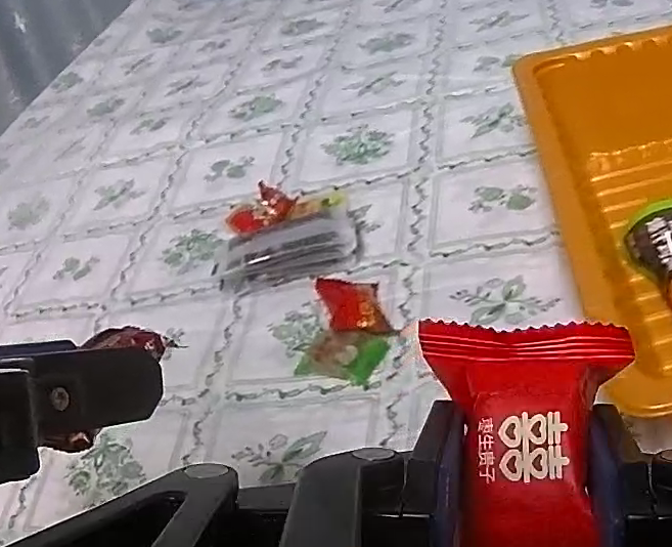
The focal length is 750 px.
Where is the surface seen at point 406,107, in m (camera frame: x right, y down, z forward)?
(0.050, -0.123, 0.560)

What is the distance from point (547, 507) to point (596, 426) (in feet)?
0.05

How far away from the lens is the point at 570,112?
43.4 centimetres

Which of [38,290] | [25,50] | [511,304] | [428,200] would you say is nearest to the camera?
[511,304]

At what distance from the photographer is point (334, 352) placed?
1.269 feet

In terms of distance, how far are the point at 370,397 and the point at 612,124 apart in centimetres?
22.3

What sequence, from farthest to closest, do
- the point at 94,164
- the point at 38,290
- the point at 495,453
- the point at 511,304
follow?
the point at 94,164 > the point at 38,290 > the point at 511,304 > the point at 495,453

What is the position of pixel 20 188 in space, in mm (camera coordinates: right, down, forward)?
(-300, -74, 677)

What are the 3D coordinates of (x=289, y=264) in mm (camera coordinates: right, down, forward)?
(-27, -5, 441)

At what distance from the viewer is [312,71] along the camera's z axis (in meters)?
0.66

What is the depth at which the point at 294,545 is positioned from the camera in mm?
78

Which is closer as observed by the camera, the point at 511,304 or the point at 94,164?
the point at 511,304

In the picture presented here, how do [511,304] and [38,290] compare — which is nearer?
[511,304]

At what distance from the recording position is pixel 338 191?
0.51m

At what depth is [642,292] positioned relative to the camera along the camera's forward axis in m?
0.34

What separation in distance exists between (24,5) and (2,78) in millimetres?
123

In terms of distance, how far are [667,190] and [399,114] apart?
8.72 inches

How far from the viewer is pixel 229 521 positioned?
9.0cm

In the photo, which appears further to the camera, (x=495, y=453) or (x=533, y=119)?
(x=533, y=119)

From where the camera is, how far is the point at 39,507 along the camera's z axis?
0.37 meters

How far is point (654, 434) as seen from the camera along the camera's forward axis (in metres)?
0.28

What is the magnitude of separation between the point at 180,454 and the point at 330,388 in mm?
83

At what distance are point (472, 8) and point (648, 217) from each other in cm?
39.3
